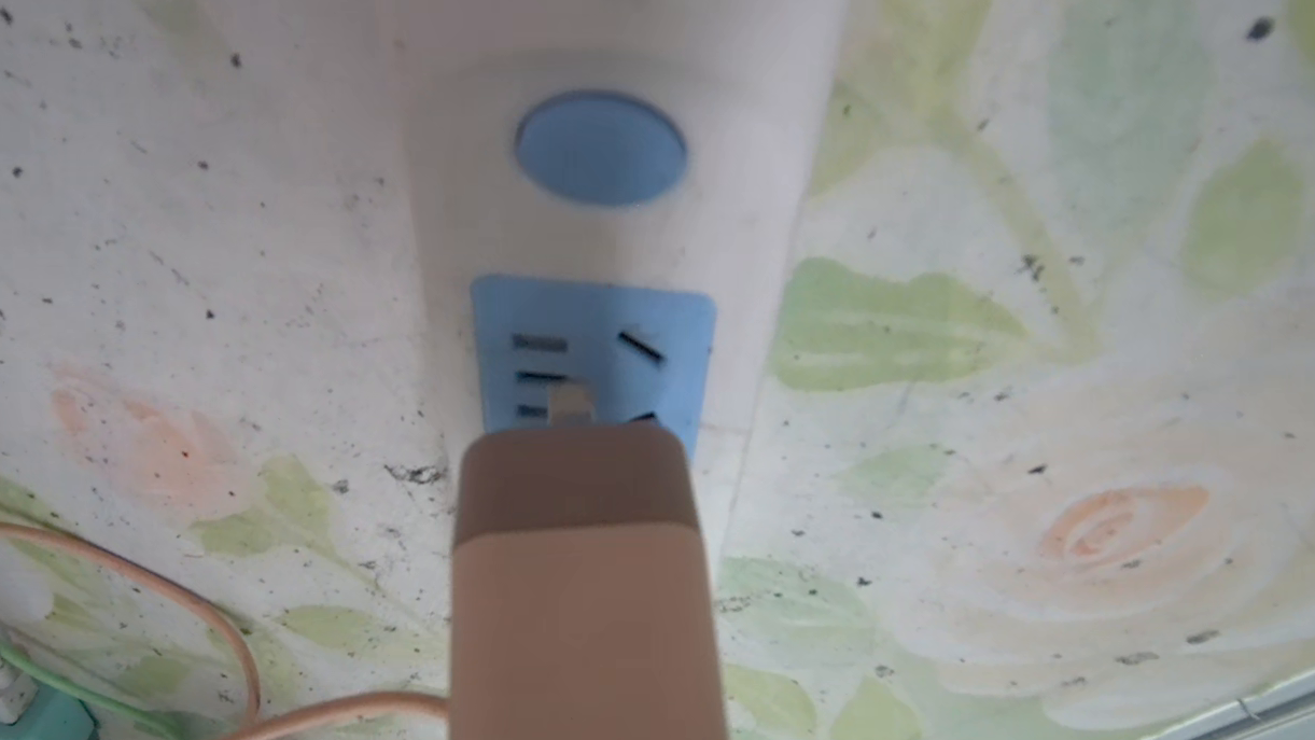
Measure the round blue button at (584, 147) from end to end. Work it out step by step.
True size ≈ 2.0 cm
Edges: (516, 142), (685, 155)
Size in the image = √((685 - 516)² + (155 - 142)²) = 169 px
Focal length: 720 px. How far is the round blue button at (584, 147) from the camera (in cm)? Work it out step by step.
Depth = focal length · true size / size in the image = 720 · 2.0 / 169 = 8.5 cm
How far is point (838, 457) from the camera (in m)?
0.153
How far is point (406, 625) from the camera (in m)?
0.217
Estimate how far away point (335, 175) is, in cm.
12.4
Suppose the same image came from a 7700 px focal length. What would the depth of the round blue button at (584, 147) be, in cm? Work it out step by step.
Depth = focal length · true size / size in the image = 7700 · 2.0 / 169 = 91.1 cm
